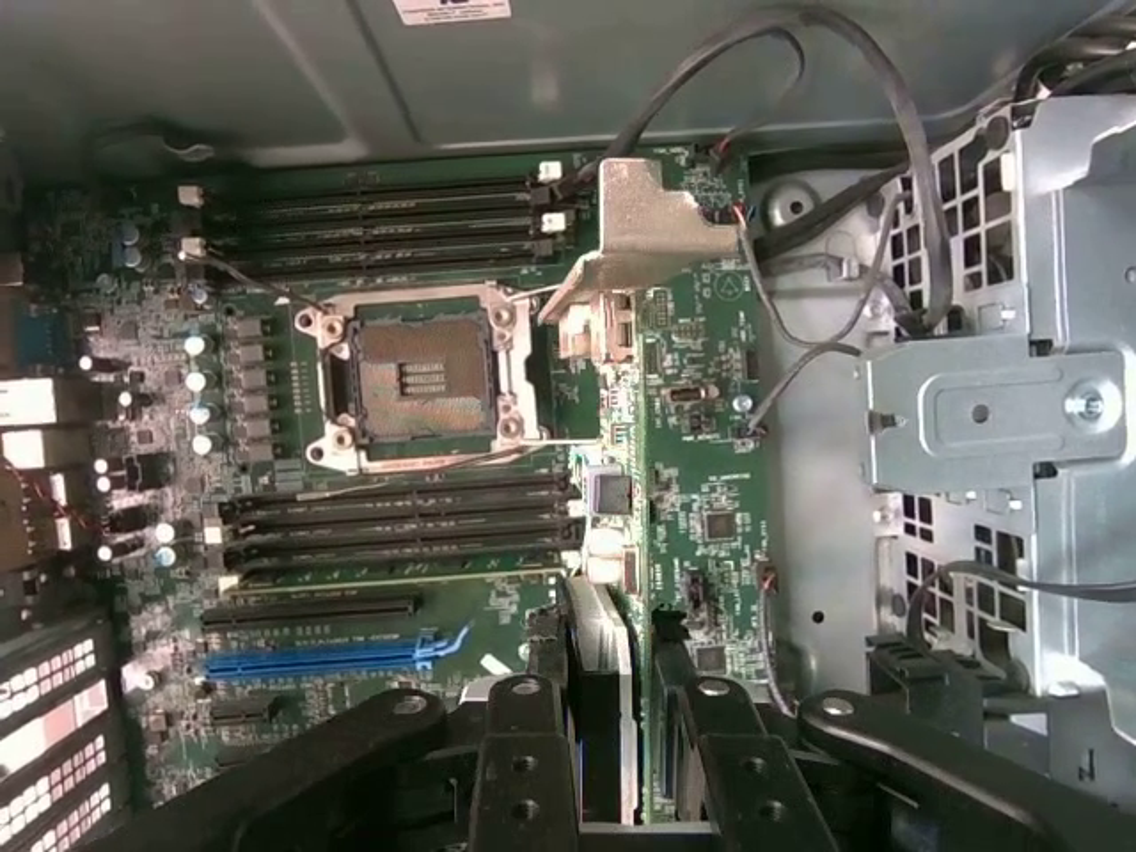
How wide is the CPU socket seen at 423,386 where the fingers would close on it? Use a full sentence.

The CPU socket seen at 423,386 measures 8.6 cm across.

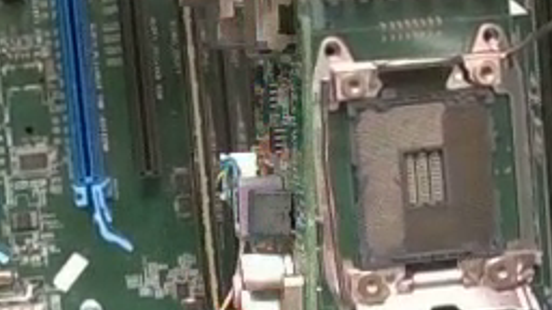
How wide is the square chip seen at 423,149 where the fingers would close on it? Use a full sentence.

The square chip seen at 423,149 measures 4.8 cm across.

